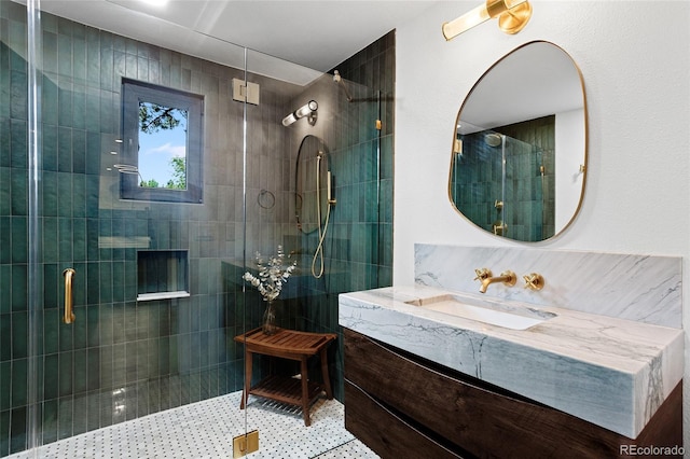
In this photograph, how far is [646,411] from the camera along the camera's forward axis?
743mm

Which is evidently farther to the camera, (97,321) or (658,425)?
(97,321)

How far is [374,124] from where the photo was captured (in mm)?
2152

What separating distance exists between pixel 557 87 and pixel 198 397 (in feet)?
7.99

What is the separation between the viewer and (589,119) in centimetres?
122

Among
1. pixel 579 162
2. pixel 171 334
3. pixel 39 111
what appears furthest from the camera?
pixel 171 334

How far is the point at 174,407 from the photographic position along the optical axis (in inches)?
77.8

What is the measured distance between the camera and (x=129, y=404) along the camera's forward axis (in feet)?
6.13

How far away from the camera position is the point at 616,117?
1.15m

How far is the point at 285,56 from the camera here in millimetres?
2377

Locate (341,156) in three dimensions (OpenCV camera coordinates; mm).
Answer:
(-24, -465, 2146)

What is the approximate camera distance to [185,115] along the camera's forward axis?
1932 millimetres

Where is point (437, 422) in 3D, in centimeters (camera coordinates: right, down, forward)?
(30, 64, 110)

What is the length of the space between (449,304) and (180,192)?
5.17ft

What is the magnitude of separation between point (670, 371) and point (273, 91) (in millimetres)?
2082

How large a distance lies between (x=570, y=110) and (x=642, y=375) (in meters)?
0.96

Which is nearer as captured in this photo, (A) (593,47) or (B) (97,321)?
(A) (593,47)

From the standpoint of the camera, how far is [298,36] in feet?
6.85

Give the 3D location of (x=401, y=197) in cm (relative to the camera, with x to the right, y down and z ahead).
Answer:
(33, -19, 198)

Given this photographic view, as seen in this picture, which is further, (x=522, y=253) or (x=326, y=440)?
(x=326, y=440)

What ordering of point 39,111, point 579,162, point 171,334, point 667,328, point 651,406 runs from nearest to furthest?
point 651,406 → point 667,328 → point 579,162 → point 39,111 → point 171,334

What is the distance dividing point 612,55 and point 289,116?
1533 millimetres

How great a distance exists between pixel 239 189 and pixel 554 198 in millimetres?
1602
